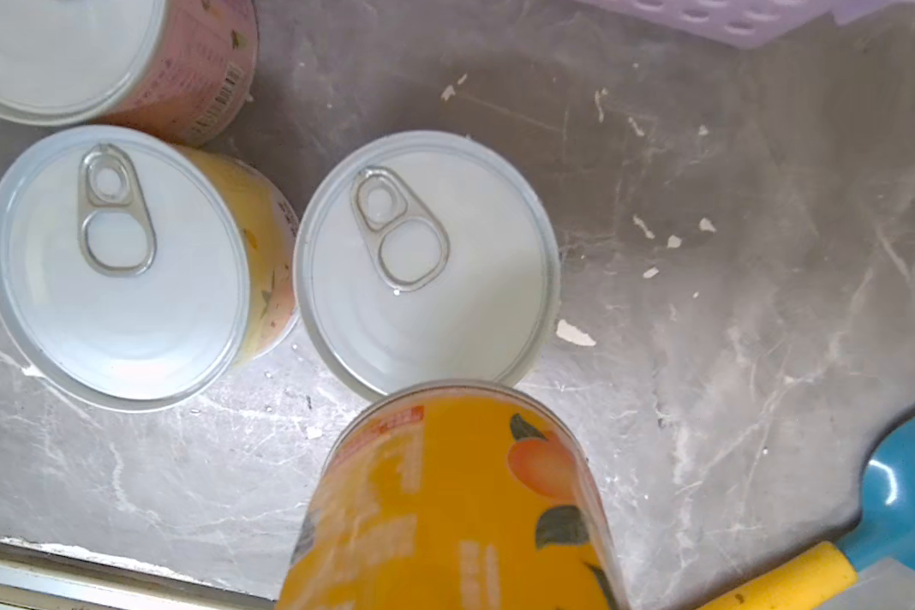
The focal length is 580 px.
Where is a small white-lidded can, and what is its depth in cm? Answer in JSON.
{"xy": [424, 244], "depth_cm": 16.4}
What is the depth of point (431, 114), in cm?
21.1
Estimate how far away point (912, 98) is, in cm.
20.5
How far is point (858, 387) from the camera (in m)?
0.23
